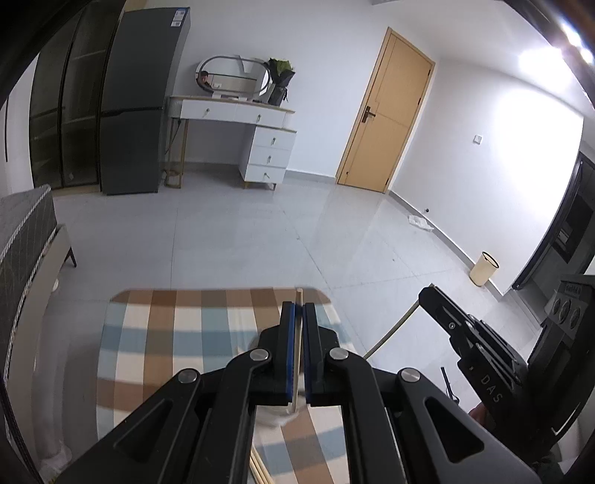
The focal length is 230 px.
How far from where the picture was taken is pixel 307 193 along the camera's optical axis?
2.12 metres

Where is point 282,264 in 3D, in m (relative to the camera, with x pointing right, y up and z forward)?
(-0.076, -0.059, 1.226)

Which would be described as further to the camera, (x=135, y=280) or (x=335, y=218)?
(x=335, y=218)

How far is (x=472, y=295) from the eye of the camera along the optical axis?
155.9cm

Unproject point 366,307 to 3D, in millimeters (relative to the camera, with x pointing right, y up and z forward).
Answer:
(363, -279, 1141)

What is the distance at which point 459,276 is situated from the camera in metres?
1.77

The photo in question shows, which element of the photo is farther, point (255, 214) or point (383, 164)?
point (383, 164)

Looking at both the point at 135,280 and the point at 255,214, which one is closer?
the point at 135,280

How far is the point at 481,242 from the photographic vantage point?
6.122 ft

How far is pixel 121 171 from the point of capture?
1.18m

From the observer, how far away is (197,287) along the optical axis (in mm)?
940

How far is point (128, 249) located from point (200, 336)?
34.61 inches

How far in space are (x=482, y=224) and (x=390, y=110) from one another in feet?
5.47

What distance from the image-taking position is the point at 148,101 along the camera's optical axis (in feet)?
3.20

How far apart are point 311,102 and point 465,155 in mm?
1795

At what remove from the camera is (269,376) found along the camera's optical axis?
7.0 centimetres

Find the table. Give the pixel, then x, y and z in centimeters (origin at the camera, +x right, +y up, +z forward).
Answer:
(156,335), at (-29.0, -16.8, 38.9)

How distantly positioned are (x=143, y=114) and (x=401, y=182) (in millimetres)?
3019
